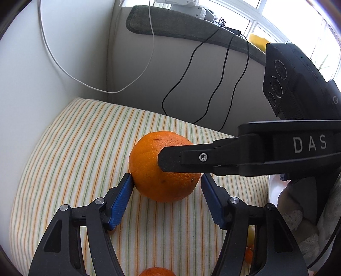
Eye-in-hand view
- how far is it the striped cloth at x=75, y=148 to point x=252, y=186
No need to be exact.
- 28 centimeters
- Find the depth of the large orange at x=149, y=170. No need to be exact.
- 10 centimeters
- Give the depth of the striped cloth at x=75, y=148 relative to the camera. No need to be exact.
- 14 centimeters
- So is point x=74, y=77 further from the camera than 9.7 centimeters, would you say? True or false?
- True
